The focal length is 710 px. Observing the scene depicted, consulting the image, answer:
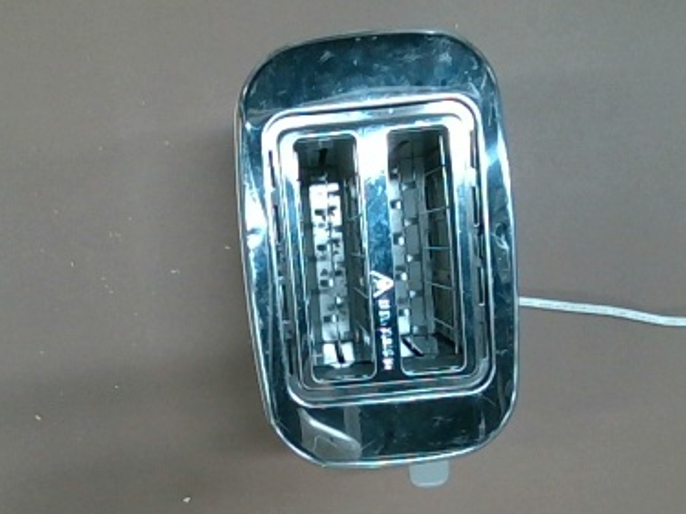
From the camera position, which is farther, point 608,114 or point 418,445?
point 608,114

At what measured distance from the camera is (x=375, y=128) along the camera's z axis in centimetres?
40.6

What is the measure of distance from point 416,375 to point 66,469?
0.341 m

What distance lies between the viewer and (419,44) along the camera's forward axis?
407 mm

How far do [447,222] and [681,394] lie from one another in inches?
12.03

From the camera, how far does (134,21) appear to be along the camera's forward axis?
573 millimetres

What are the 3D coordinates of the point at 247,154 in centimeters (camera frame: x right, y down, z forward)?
(-5.4, -5.7, 40.4)

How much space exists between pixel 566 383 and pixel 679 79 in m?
0.257

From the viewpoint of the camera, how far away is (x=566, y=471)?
59.8 centimetres

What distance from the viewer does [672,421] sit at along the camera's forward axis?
0.601 metres

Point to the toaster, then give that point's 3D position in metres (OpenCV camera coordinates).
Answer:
(379, 246), at (0.020, -0.005, 0.408)

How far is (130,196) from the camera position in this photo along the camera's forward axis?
0.575 m

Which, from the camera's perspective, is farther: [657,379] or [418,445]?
[657,379]

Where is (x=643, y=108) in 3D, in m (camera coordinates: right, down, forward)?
(0.237, -0.116, 0.594)

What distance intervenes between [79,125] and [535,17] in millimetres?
373

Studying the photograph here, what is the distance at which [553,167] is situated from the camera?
0.592 metres

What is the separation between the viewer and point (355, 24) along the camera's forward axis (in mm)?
583
